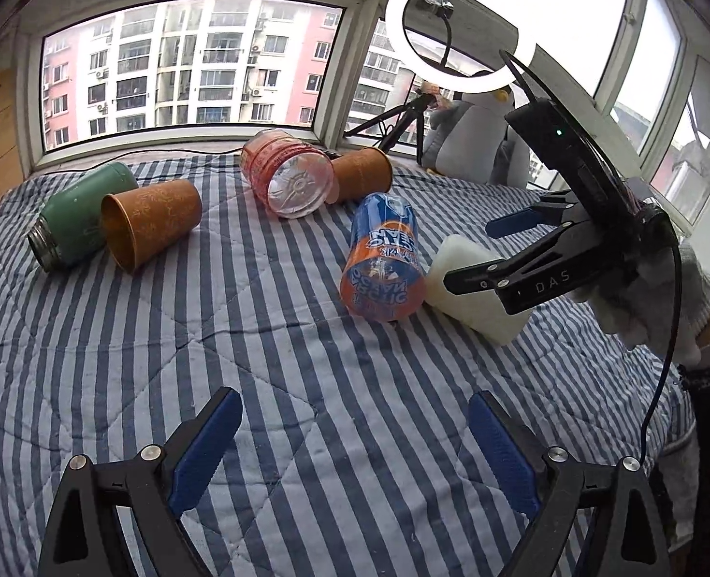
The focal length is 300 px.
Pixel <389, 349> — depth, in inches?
Approximately 9.0 inches

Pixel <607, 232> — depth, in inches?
Approximately 4.7 inches

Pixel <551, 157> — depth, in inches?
Approximately 5.0 inches

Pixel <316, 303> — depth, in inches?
Approximately 9.6 inches

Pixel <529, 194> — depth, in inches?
Approximately 25.6 inches

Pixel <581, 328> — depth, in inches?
Approximately 12.9 inches

